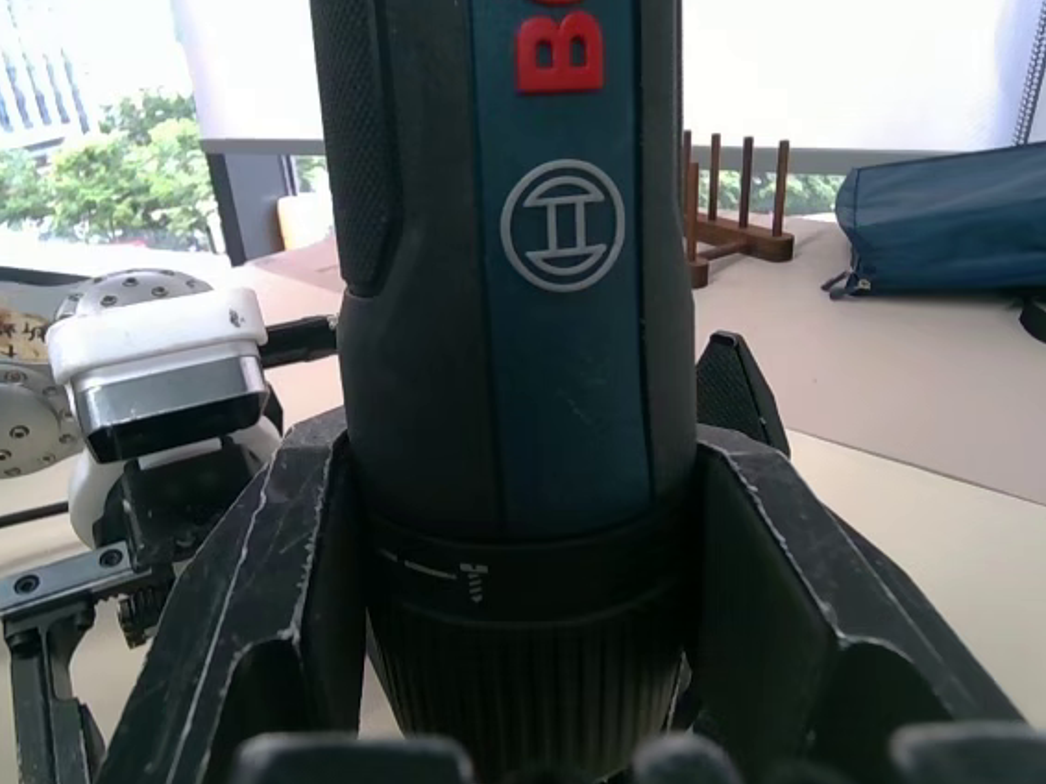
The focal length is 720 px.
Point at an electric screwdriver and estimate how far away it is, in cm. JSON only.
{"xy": [496, 49], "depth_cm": 6.2}
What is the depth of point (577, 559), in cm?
7.0
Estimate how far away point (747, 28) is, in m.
0.797
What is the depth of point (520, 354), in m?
0.066
